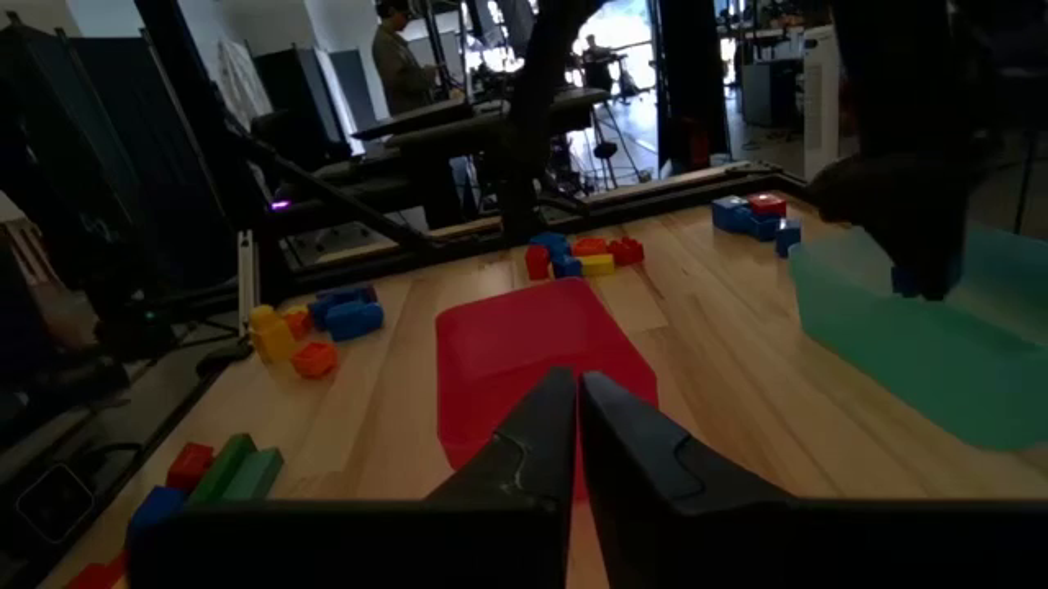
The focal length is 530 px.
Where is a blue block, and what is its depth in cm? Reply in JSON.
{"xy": [354, 319], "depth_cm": 58.8}
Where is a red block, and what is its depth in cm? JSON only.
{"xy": [190, 465], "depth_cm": 38.1}
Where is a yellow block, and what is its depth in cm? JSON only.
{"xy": [598, 264], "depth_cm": 60.0}
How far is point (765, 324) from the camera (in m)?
0.45
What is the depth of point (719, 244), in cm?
61.7
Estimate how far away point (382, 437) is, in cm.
41.5
